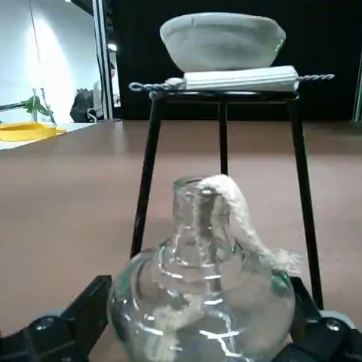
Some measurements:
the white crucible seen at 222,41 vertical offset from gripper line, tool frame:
up 11.6 cm
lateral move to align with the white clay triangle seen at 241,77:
right 2.0 cm
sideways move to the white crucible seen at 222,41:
right 1.1 cm
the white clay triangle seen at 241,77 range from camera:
13.5 cm
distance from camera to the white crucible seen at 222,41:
12.8 cm
